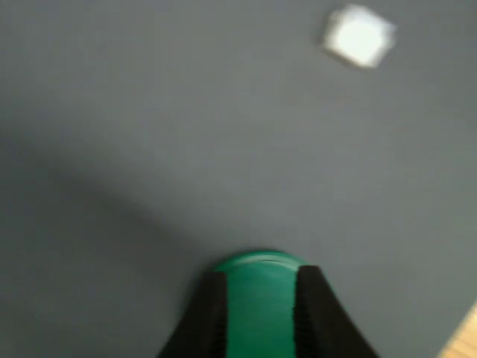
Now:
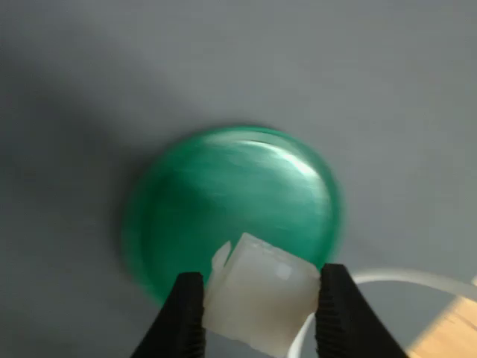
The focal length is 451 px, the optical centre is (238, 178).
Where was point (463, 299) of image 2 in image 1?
out of view
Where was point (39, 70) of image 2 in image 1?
[139, 230]
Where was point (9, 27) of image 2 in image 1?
[121, 207]
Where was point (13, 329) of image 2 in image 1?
out of view
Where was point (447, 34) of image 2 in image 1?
[406, 176]
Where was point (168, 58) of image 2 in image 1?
[219, 213]
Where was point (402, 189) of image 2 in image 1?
[393, 284]
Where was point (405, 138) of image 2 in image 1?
[388, 248]
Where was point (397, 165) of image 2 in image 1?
[386, 267]
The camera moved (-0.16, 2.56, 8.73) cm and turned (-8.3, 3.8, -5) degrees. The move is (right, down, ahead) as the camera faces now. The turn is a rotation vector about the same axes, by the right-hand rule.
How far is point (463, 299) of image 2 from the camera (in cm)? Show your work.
In image 1: out of view, so can't triangulate
Estimated depth ~ 22.2 cm
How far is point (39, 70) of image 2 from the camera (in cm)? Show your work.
In image 1: (139, 230)
Lens distortion: small
Corrected for the turn = (139, 230) rotated by (8.3, -3.8, 5) degrees = (106, 155)
Disparity in y = 155 - 70 = 85 px
Pixels from centre = 155 - 178 = -23 px
Depth = (focal length * move down - pixels from centre * move ahead) / disparity = (451 * 2.56 - (-23) * 8.73) / 85 = (1154.56 - (-200.79)) / 85 = 1355.35 / 85 = 15.9 cm
